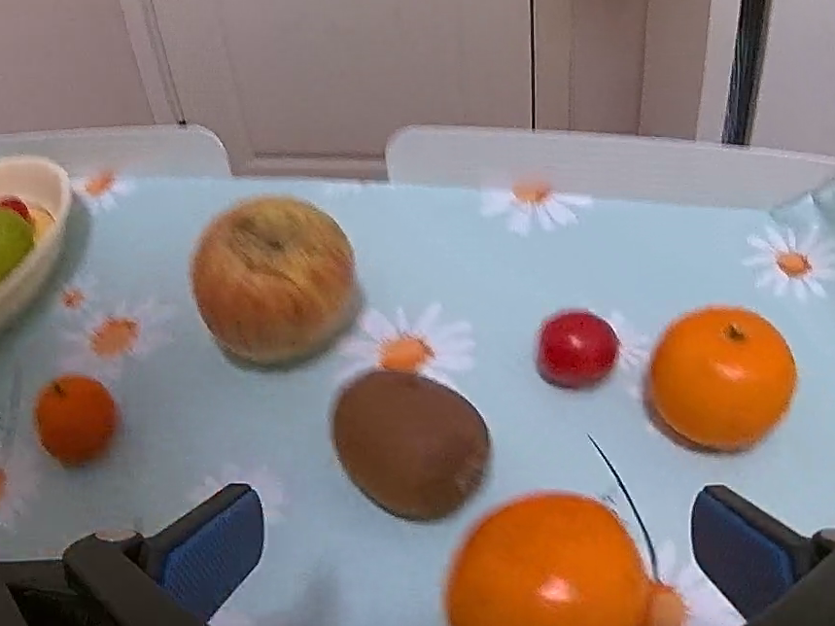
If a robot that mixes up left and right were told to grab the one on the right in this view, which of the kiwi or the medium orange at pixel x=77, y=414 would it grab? The medium orange
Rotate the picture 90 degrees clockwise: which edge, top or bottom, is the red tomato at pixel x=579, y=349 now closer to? Bottom
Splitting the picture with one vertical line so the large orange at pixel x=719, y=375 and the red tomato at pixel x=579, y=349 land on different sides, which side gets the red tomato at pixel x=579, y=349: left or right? Left
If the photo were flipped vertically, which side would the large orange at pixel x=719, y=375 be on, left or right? Right
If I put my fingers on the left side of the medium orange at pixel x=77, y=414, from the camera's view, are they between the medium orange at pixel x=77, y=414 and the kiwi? No
